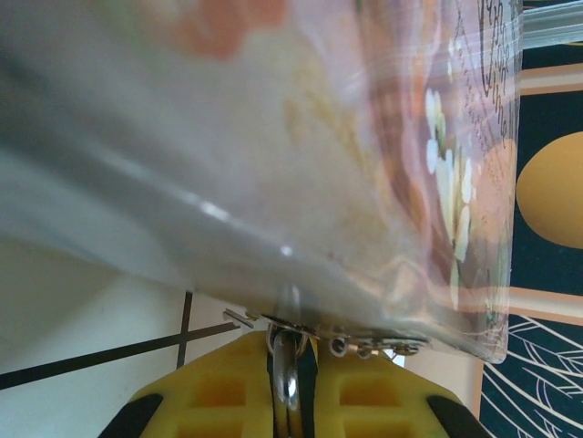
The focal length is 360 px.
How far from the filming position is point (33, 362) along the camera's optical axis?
0.095m

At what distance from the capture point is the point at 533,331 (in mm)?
539

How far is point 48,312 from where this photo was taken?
9.8 centimetres

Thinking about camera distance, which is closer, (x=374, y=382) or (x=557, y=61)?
(x=374, y=382)

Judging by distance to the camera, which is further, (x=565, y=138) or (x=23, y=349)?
(x=565, y=138)

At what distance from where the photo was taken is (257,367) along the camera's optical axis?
0.073 m

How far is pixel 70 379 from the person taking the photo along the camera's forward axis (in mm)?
104

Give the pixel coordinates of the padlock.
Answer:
(286, 370)

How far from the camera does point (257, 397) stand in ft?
0.204

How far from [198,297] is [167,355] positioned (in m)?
0.025

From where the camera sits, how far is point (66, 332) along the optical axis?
10.3cm

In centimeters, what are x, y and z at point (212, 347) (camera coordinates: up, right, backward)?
(-5.6, -3.4, -15.9)

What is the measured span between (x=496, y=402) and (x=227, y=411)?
0.643m

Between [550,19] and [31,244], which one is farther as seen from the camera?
[550,19]

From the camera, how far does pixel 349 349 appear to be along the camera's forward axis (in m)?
0.080

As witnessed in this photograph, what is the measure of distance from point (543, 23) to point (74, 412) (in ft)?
2.417

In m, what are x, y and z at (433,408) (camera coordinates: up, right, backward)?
(-0.031, 0.024, -0.059)

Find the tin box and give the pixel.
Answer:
[274, 137]

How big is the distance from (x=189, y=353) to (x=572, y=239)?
599 millimetres
